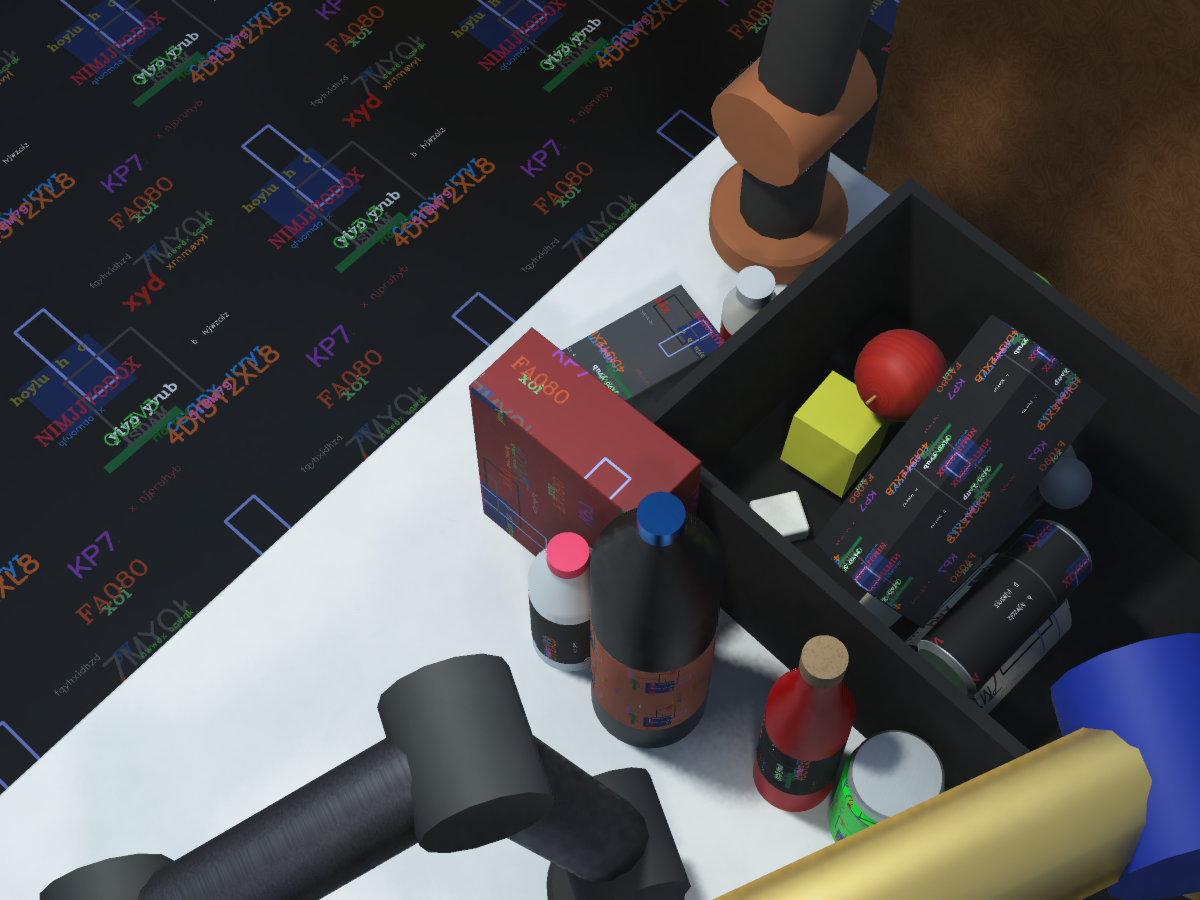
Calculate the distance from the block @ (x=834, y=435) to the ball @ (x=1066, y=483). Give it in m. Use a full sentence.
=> In the real scene, the block @ (x=834, y=435) and the ball @ (x=1066, y=483) are separated by 0.18 meters, point to point.
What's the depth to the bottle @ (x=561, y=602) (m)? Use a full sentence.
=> The depth of the bottle @ (x=561, y=602) is 1.40 meters.
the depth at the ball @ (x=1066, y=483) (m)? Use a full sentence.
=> In this image, the depth of the ball @ (x=1066, y=483) is roughly 1.49 meters.
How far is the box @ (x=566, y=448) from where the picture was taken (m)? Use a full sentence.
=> The box @ (x=566, y=448) is at a depth of 1.36 meters.
